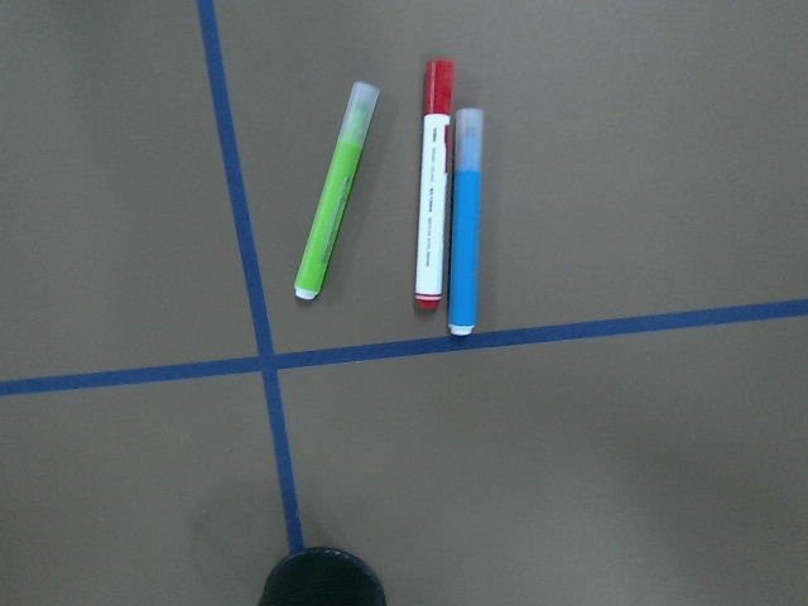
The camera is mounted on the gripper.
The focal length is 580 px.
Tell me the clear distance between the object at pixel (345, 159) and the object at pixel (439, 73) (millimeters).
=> 29 mm
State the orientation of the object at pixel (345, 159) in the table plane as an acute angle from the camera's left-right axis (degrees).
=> 73°
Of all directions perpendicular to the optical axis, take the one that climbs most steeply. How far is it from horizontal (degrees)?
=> 7°
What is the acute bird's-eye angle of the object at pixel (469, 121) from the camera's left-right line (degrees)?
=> 88°
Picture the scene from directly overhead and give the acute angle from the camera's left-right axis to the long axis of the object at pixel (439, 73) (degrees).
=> 87°
